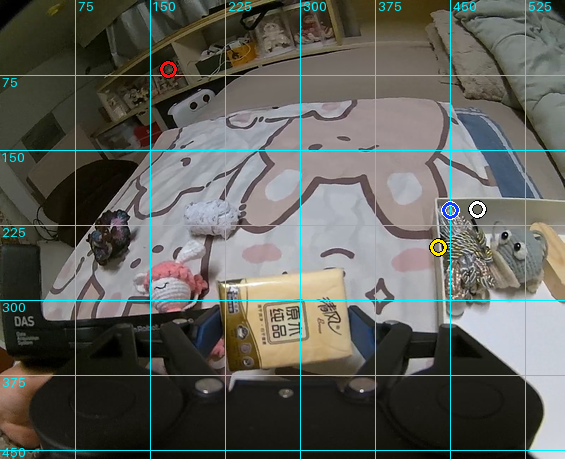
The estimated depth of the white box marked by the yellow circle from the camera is twenty centimetres.
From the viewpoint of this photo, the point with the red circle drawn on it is one hundred four centimetres away.
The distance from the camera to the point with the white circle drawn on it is twenty-one centimetres.
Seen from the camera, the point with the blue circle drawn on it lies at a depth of twenty-one centimetres.
